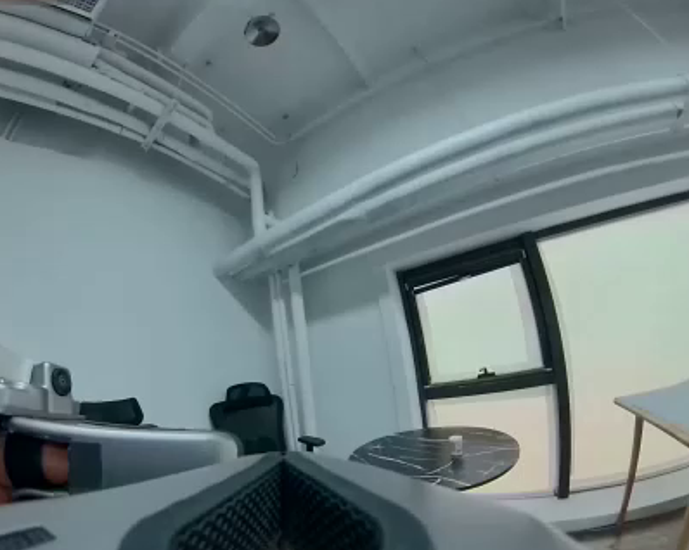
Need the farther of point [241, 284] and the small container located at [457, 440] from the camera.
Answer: My answer is point [241, 284].
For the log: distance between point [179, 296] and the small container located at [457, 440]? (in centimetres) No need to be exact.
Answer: 174 cm or so.
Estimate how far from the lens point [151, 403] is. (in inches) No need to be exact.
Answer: It's roughly 42 in from the lens.
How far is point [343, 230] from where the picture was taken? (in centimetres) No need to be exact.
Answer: Looks like 160 cm.
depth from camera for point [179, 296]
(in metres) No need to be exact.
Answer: I'd estimate 1.47 m.
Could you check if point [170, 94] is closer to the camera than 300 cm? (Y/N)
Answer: Y
